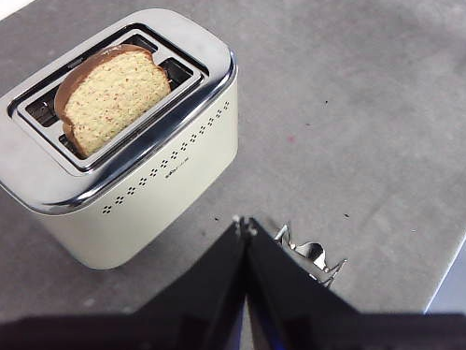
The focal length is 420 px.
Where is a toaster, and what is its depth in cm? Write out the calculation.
Position in the image: (105, 202)
Opposite edges: (29, 210), (219, 39)
Size in the image = √((219 - 29)² + (210 - 39)²) = 256 px
Actual size ≈ 24.9 cm
Distance from the camera = focal length × actual size / size in the image = 420 × 24.9 / 256 = 40.9 cm
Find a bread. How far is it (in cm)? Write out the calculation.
Position in the image: (119, 82)
Opposite edges: (63, 127), (152, 57)
Size in the image = √((152 - 63)² + (127 - 57)²) = 113 px
Actual size ≈ 10.1 cm
Distance from the camera = focal length × actual size / size in the image = 420 × 10.1 / 113 = 37.5 cm
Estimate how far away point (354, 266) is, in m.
0.507
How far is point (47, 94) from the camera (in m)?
0.417
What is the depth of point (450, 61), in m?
0.687
